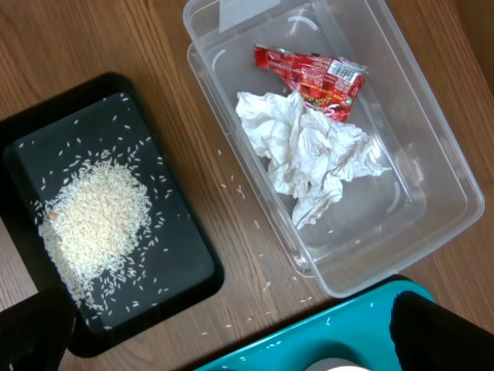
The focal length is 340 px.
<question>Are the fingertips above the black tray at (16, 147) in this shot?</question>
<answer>no</answer>
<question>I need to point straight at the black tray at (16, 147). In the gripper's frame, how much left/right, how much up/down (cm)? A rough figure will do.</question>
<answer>25 cm to the left, 6 cm down</answer>
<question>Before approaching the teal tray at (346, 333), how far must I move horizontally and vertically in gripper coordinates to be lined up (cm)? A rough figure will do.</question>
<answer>14 cm to the right, 28 cm down</answer>
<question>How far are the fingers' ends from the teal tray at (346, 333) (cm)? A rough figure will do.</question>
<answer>approx. 38 cm</answer>
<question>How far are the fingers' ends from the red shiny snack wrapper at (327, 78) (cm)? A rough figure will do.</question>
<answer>approx. 35 cm</answer>
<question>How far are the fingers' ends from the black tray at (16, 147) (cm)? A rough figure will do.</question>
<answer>approx. 40 cm</answer>
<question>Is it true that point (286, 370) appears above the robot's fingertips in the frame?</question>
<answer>no</answer>
